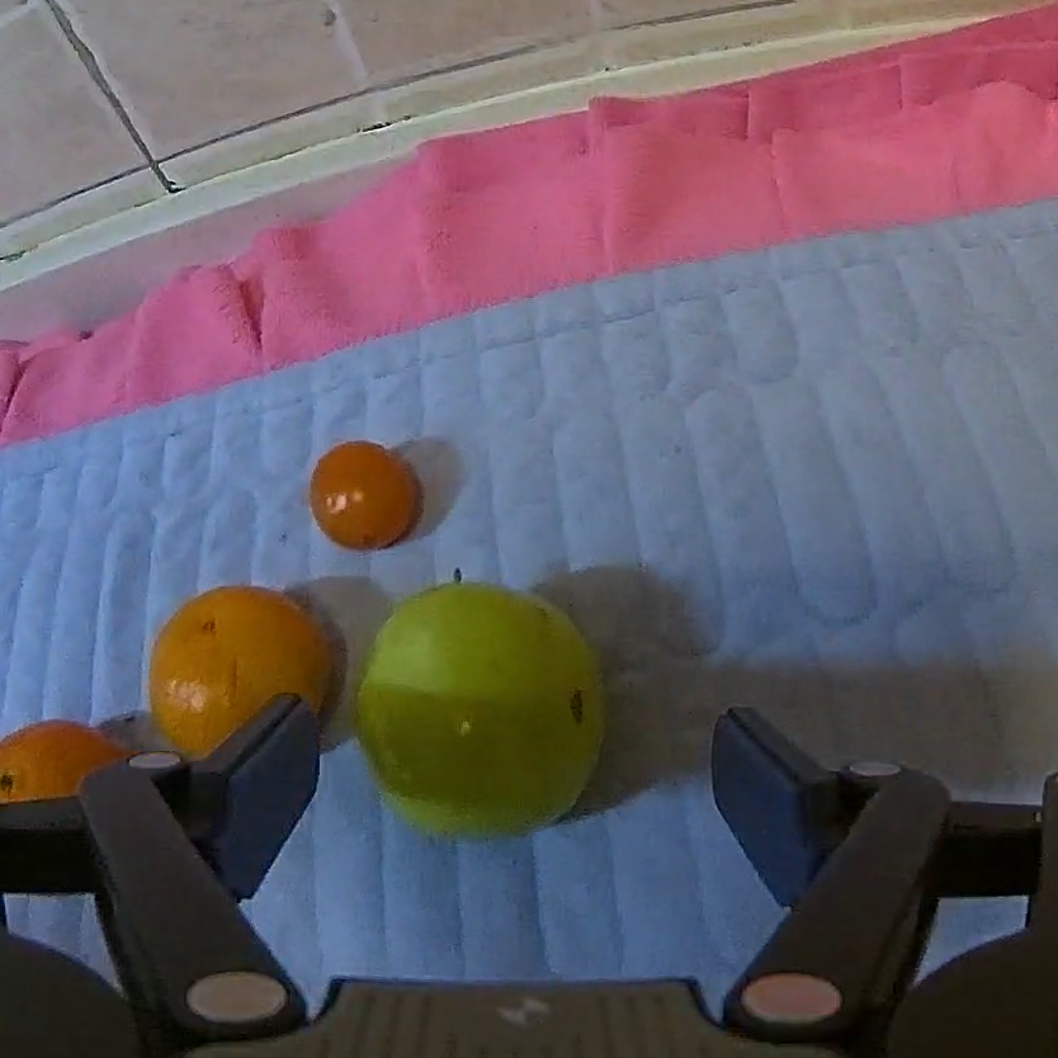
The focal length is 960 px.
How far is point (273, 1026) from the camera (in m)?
0.05
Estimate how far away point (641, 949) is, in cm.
16.3
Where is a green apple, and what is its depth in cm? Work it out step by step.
Location: (478, 709)
Endpoints: (352, 695), (606, 727)
Apparent size = √((606 - 352)² + (727 - 695)²) = 256 px
Physical size ≈ 4.7 cm
Distance = focal length · physical size / apparent size = 960 · 4.7 / 256 = 17.6 cm
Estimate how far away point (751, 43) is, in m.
0.26
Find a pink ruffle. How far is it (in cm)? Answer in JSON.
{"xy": [642, 190], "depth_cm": 25.4}
